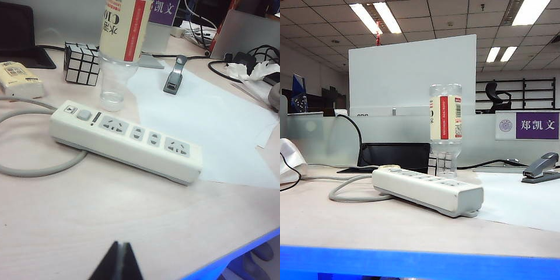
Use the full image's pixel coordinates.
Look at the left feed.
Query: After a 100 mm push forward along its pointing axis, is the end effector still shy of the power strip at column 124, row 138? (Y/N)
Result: Y
